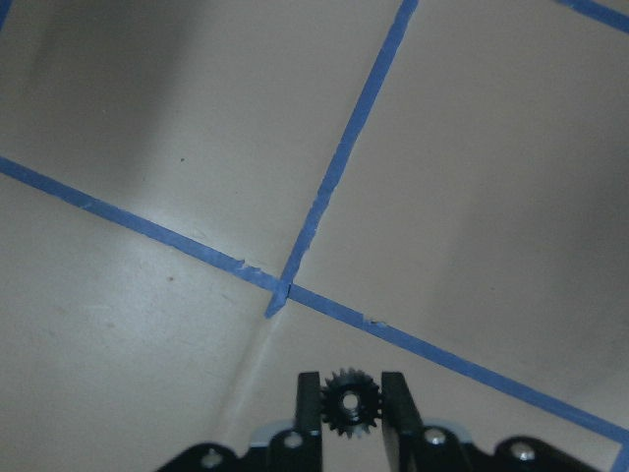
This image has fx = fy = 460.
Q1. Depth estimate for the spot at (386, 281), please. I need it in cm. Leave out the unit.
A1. 29.6

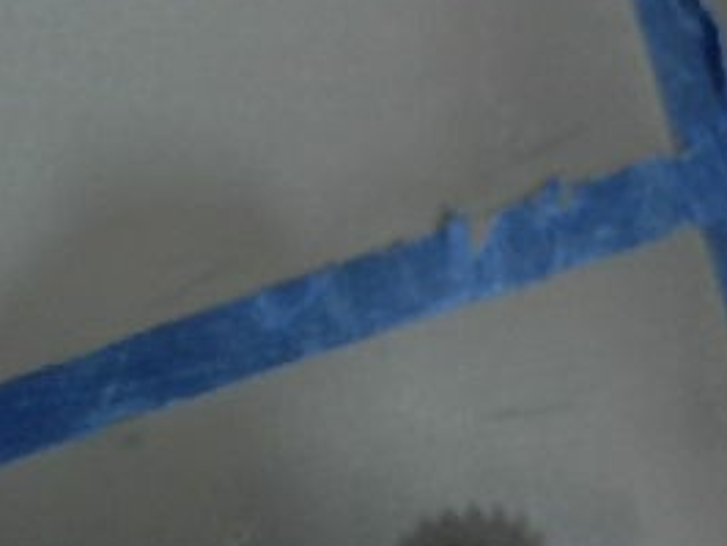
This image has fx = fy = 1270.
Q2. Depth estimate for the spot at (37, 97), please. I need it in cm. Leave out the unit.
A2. 14.3

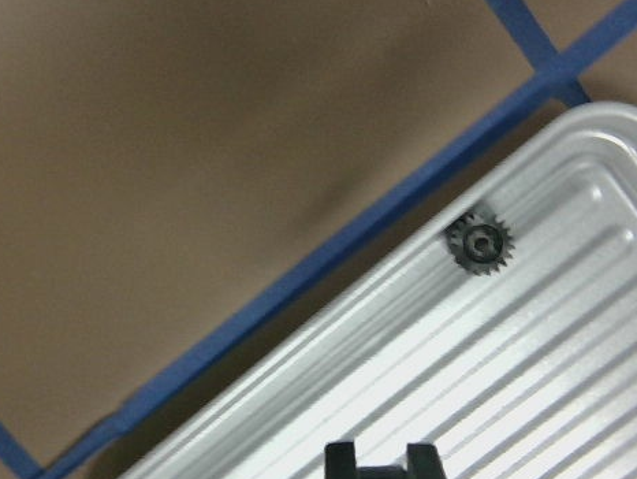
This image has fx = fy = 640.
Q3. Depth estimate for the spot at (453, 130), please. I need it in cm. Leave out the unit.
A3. 22.0

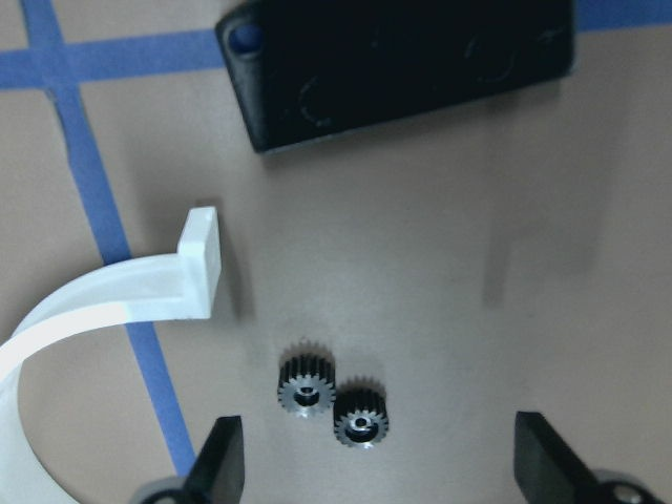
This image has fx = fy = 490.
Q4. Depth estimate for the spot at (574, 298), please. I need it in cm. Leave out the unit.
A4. 17.5

